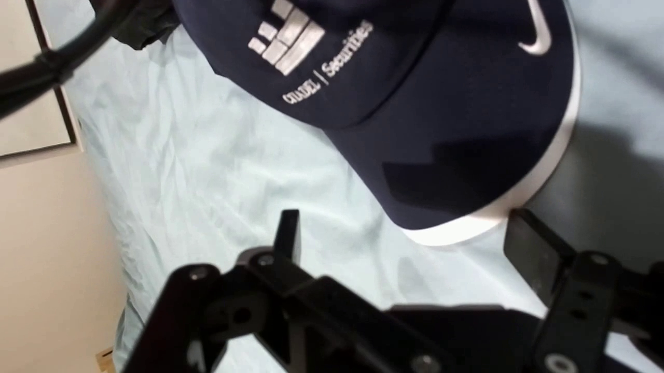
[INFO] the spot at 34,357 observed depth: 150 centimetres
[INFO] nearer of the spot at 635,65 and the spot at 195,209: the spot at 635,65
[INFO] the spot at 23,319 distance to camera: 144 centimetres
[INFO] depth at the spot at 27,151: 150 centimetres
